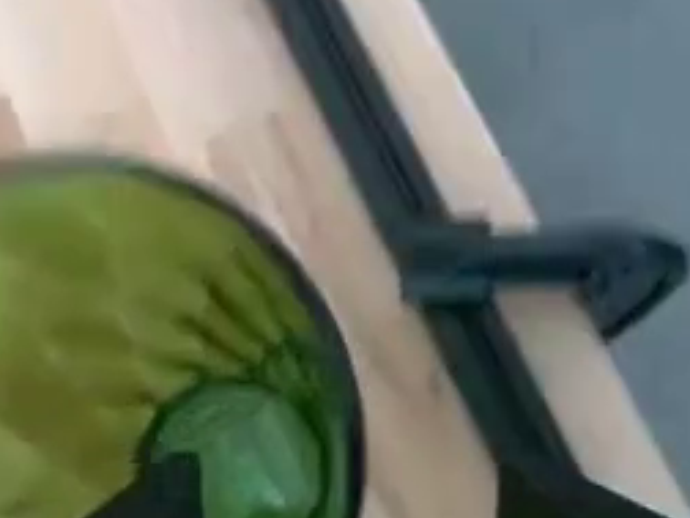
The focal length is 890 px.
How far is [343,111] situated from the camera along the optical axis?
0.957 ft

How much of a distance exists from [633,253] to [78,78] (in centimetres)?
18.9

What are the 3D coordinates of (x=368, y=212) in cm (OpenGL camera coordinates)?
(0.7, 1.4, -29.2)

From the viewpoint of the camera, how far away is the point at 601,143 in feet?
3.702

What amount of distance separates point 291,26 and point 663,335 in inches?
34.56

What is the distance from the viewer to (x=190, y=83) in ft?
0.996

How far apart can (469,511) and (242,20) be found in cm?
17.7

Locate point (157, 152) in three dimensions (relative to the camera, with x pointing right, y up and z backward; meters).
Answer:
(-0.063, 0.035, -0.298)

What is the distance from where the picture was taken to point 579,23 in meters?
1.165

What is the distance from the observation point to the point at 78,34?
1.015 feet

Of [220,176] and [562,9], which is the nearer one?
[220,176]

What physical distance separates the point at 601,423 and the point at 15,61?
227 mm

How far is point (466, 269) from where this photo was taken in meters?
0.257

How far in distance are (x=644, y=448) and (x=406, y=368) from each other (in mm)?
73

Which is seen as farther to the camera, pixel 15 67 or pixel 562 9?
pixel 562 9

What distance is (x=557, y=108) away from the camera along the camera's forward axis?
1.142 meters

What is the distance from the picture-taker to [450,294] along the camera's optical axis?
0.857 ft

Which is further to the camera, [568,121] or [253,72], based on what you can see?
[568,121]

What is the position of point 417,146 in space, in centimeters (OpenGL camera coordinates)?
(2.2, 3.5, -28.8)

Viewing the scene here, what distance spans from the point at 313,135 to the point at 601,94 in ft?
3.012

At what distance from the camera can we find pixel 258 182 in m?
0.295
